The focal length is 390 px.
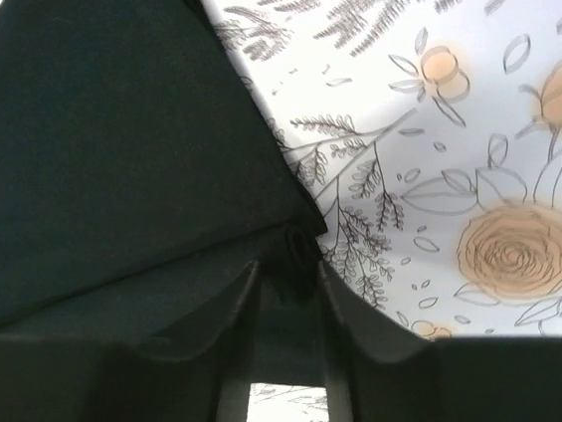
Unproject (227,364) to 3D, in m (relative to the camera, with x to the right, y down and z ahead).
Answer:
(-0.010, 0.030, 0.075)

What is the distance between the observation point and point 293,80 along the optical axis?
144mm

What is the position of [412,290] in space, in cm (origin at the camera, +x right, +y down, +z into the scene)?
(5.5, 3.3, 16.1)

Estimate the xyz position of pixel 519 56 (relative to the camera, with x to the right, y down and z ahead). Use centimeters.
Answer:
(7.0, -4.5, 11.2)

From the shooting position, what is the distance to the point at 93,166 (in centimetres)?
19.8

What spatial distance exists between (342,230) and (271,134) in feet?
0.160

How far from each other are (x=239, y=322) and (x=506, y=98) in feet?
0.339

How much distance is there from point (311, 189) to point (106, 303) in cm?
15.8

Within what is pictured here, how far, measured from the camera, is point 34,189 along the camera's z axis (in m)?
0.226

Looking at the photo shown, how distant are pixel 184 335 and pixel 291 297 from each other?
0.104 m

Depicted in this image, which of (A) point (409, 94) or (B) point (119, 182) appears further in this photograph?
(B) point (119, 182)

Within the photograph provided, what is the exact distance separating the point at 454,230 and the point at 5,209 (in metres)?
0.258

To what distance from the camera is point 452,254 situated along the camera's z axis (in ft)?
0.481

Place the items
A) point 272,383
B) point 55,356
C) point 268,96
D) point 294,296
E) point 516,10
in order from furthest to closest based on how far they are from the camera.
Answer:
point 272,383 → point 294,296 → point 268,96 → point 516,10 → point 55,356

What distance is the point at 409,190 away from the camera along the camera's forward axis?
143 mm

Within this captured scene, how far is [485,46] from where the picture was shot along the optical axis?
0.376 ft

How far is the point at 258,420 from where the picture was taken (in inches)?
9.82

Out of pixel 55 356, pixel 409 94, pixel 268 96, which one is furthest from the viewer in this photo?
pixel 268 96

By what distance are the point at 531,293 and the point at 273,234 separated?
0.335 feet

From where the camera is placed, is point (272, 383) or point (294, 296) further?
point (272, 383)

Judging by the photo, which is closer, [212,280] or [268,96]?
[268,96]

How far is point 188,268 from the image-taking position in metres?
0.203

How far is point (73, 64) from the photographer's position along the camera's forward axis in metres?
0.174
